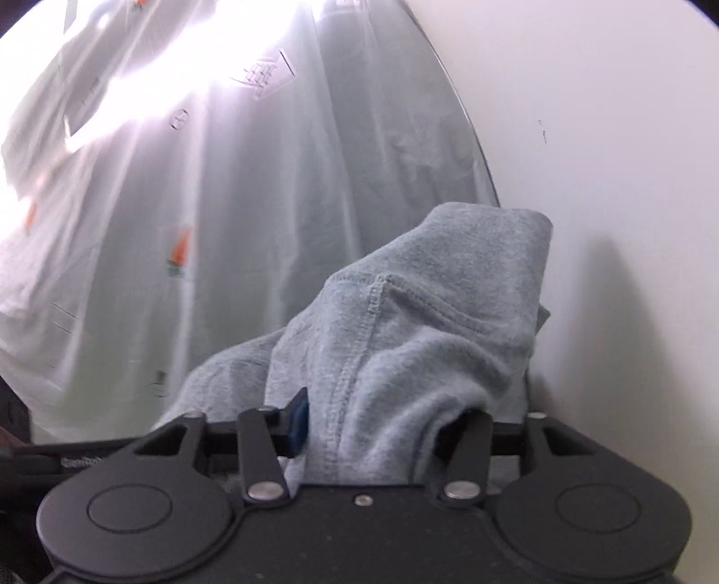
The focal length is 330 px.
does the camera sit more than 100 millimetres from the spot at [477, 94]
Yep.
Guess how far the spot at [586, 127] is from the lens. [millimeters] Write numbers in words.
One hundred thirty-four millimetres.
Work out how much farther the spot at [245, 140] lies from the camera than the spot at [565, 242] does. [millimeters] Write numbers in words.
One hundred twenty-five millimetres.
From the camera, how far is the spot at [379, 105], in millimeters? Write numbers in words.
Three hundred nine millimetres.
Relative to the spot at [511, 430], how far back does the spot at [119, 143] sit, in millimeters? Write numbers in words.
Two hundred sixty-three millimetres.
